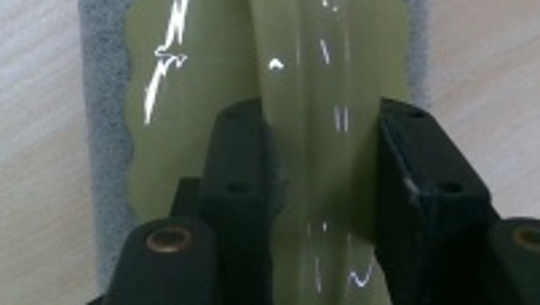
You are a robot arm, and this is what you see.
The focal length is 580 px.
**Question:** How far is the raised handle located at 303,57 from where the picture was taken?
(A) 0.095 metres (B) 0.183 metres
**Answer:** A

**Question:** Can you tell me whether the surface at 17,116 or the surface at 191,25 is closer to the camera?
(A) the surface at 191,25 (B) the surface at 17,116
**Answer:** A

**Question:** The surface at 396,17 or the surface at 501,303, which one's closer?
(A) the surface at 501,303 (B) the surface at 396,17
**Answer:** A

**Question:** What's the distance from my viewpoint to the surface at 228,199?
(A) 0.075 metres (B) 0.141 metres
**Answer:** A

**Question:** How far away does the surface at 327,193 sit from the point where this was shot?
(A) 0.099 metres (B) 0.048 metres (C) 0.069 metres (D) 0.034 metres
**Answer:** A

